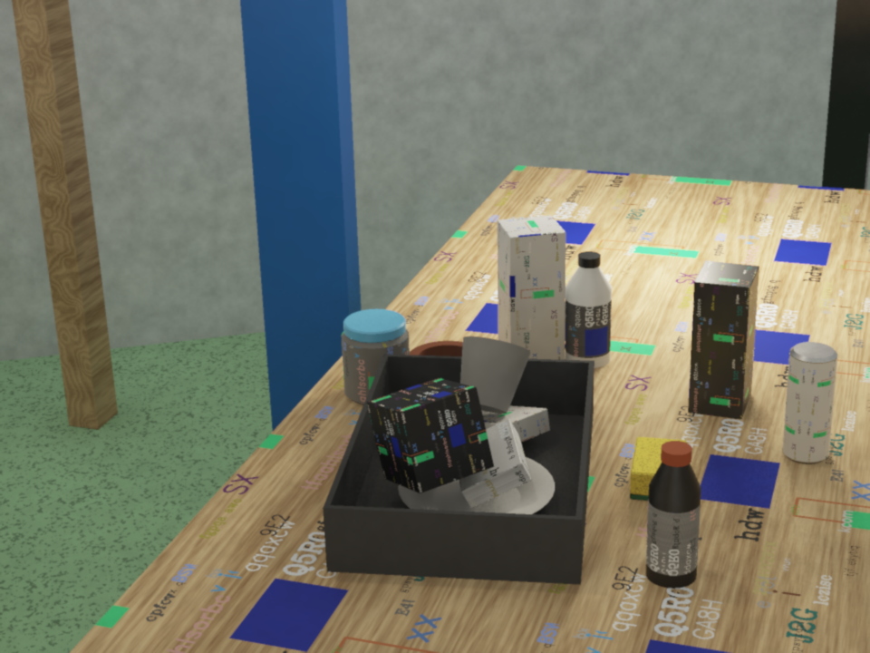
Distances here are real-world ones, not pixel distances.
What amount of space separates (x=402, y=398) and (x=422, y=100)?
2.740 m

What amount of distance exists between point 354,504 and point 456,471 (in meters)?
0.139

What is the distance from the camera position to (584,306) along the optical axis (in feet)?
6.346

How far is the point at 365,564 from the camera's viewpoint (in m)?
1.517

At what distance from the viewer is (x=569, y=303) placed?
1.948 m

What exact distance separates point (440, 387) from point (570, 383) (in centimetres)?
26.7

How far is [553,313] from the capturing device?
1951 millimetres

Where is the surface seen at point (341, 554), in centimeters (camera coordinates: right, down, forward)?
(-9.6, 23.2, 151.6)

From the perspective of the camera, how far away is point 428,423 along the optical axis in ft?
5.087

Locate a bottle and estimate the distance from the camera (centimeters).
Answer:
(588, 312), 193.7 centimeters

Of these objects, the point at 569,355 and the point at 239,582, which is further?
the point at 569,355

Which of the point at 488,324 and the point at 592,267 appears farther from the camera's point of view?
the point at 488,324

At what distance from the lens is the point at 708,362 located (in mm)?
1805

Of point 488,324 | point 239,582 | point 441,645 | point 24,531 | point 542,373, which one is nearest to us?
point 441,645

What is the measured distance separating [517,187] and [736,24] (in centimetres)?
193.1

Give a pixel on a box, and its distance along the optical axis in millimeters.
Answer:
(503,469), 1608 millimeters

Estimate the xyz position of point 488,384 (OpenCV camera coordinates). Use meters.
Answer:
(0.062, 0.067, 1.714)

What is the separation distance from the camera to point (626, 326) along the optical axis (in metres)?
2.096

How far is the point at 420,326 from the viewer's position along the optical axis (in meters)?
2.112
